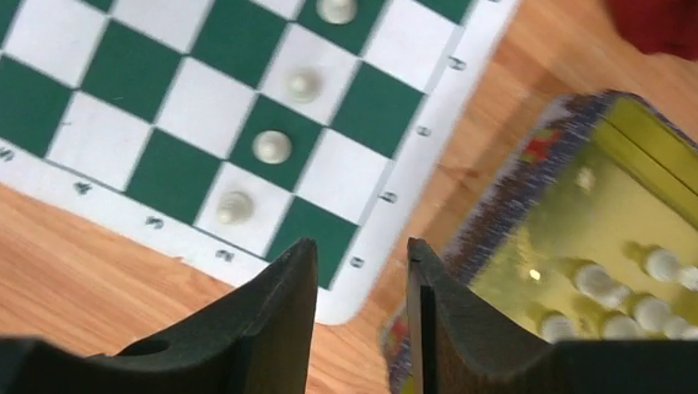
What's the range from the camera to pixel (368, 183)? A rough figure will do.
About 27 cm.
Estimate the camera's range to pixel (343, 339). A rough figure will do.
About 28 cm from the camera.
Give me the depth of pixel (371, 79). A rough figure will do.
The depth is 26 cm.
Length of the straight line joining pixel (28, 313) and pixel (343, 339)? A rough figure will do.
~16 cm
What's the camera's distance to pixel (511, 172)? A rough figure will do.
Its depth is about 25 cm.
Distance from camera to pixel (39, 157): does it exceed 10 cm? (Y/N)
Y
